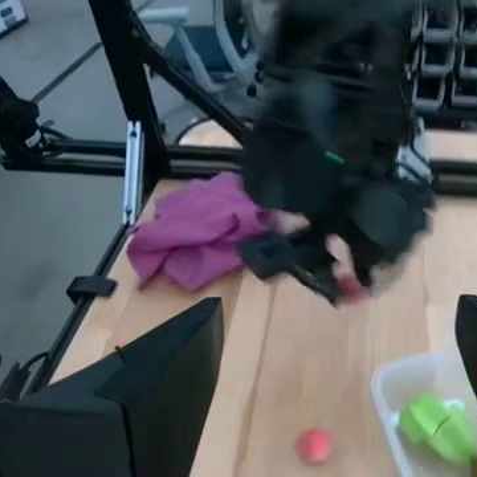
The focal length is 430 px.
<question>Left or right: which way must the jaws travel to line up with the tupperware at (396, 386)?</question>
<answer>Looks like right.</answer>
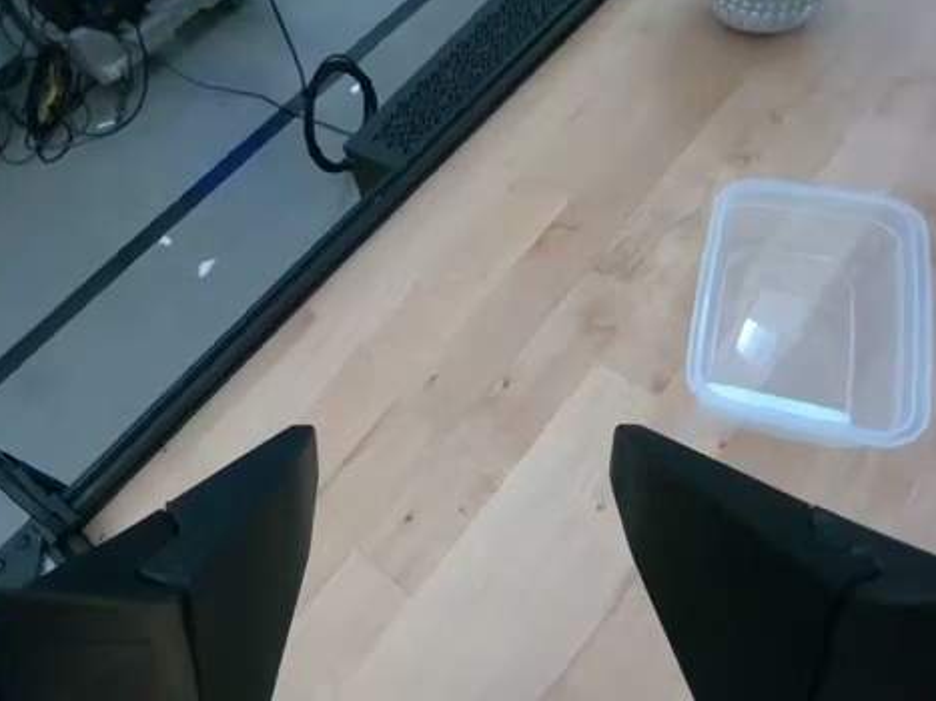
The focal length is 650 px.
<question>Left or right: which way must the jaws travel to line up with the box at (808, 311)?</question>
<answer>Looks like right.</answer>
